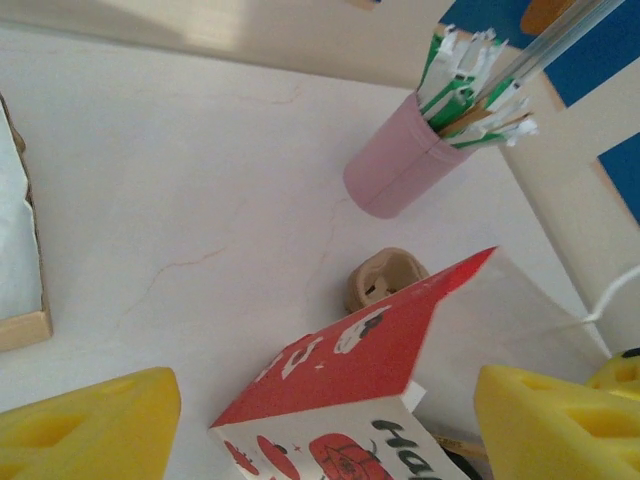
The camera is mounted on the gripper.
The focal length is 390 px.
How far left or right should I steer the arm to line up with the tray seen at (25, 325)? Answer in centimetres. Round it.
21 centimetres to the left
How much reach is still needed along the approach axis to get level with the tray seen at (25, 325)? Answer in centimetres. Round it.
15 centimetres
